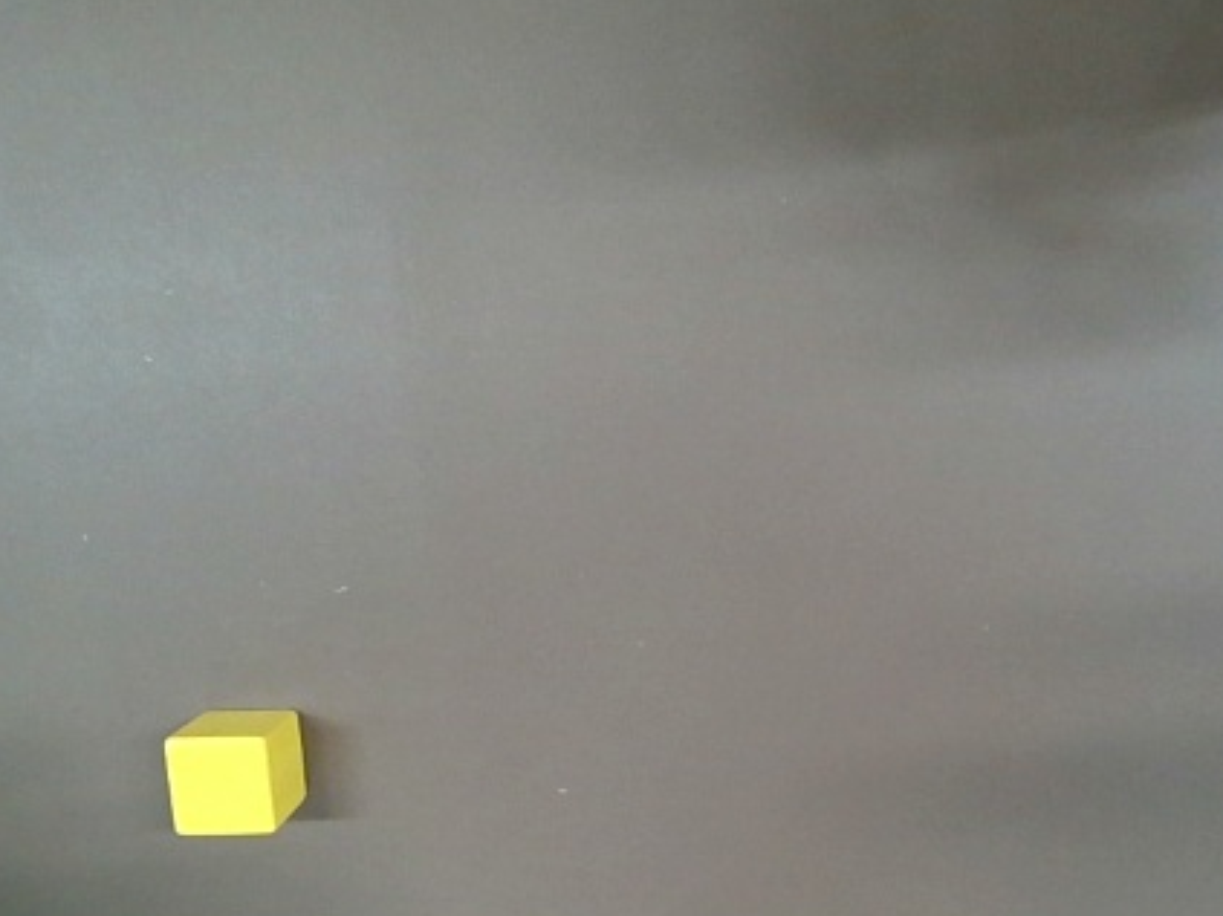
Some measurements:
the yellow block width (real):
6.6 cm.
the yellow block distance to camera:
52.8 cm.
